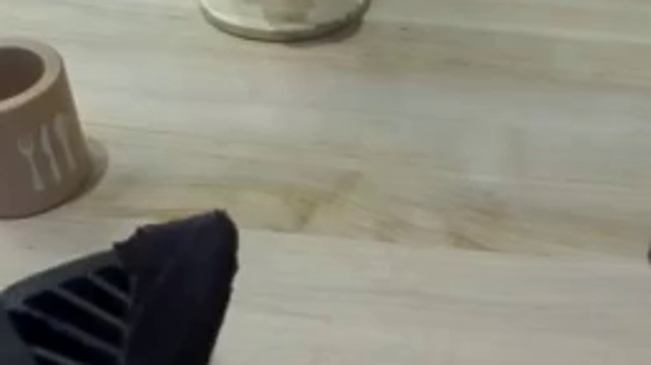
What's farther from the viewpoint: point (255, 142) or point (21, 6)? Reply in plain English. -> I'd go with point (21, 6).
Where along the depth axis is point (350, 197), counting from the camera? In centimeters, please. Reply in plain English. -> Maybe 43.0 centimeters.
Report the depth value at point (207, 167). In centimeters, please. Reply in plain English. -> Roughly 45.0 centimeters from the viewpoint.
How far do you reckon point (21, 6) is from point (255, 142)? In centimeters, please. Reply in plain English. -> Estimated: 19.7 centimeters.
What's the distance to point (559, 174) from the camera position? In centimeters, please. Reply in plain English. -> 43.4 centimeters or so.
Length of the straight line joining point (559, 174) and point (350, 197)? In centimeters, please. Reply in plain English. -> Straight line: 10.1 centimeters.
depth of point (275, 293)
In centimeters, please. Reply in plain English. -> It's about 38.6 centimeters away.
